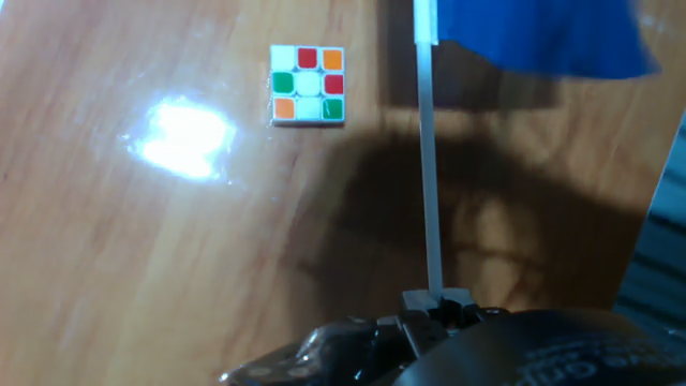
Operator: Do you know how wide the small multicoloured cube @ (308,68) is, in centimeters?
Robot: About 5.4 cm
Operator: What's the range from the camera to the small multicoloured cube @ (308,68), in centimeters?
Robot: About 36.2 cm
